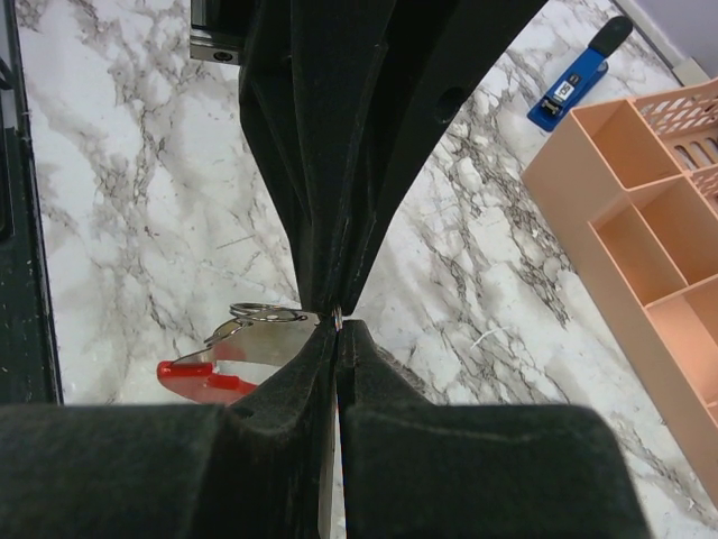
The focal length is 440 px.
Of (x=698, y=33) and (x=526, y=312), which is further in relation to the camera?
(x=698, y=33)

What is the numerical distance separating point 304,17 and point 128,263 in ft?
1.01

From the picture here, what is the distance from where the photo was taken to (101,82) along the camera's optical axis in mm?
408

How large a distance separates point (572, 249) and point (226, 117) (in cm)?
33.9

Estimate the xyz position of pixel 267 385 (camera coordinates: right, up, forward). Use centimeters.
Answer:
(-1.9, -2.3, 8.8)

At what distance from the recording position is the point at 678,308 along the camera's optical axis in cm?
36.3

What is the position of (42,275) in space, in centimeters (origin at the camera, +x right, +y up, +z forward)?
(-23.8, -0.3, 32.5)

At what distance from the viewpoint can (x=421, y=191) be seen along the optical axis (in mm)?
408

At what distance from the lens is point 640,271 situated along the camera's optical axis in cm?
36.4

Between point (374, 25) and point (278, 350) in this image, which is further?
point (278, 350)

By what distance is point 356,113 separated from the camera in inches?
4.13

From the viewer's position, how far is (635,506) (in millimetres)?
30

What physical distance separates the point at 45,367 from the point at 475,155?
400mm

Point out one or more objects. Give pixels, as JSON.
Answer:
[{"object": "small metal ring", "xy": [339, 319]}]

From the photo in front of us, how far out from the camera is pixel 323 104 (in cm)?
10.1

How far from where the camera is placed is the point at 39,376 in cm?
29.6

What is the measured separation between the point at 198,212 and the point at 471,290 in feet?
0.78

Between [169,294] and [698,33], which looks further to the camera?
[698,33]
